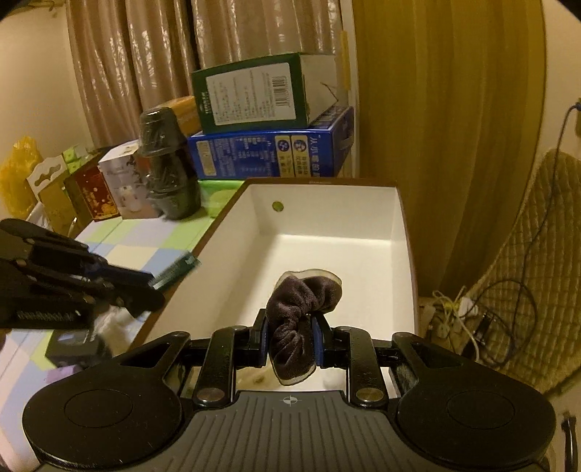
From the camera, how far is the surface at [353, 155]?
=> 60.0 cm
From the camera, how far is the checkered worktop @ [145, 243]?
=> 55.1 cm
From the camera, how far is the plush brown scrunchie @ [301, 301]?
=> 12.5 cm
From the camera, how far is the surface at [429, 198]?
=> 63.8 cm
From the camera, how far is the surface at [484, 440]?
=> 3.4 cm
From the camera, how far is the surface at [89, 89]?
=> 132.6 cm
